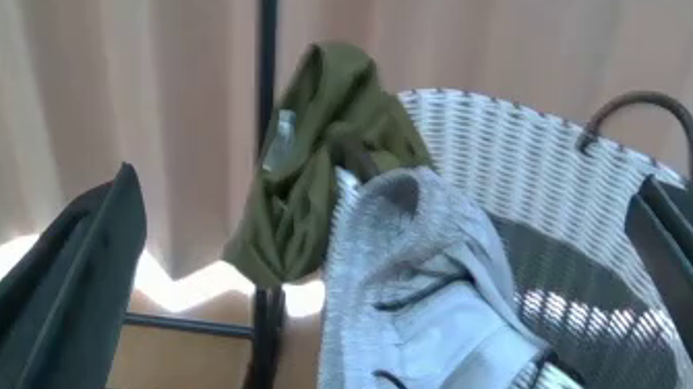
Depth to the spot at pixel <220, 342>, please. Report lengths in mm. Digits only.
975
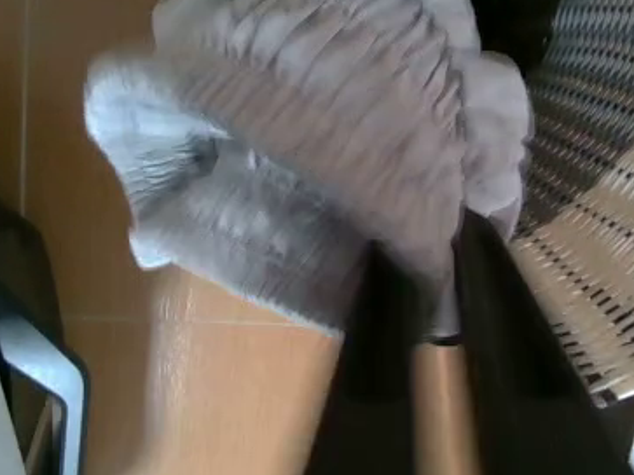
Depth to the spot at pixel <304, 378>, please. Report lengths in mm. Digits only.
710
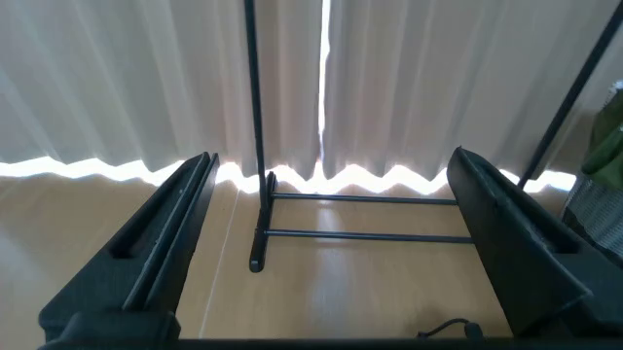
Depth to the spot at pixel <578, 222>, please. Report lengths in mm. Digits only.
788
